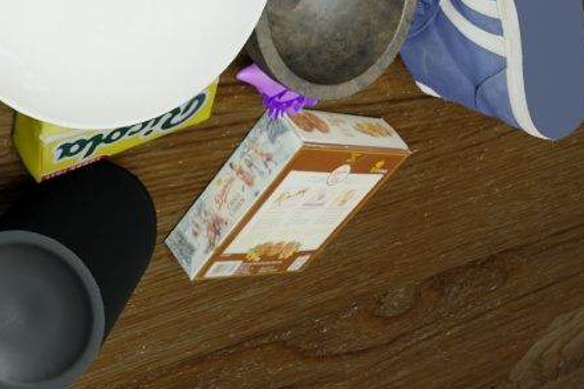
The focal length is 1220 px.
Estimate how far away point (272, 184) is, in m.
0.904
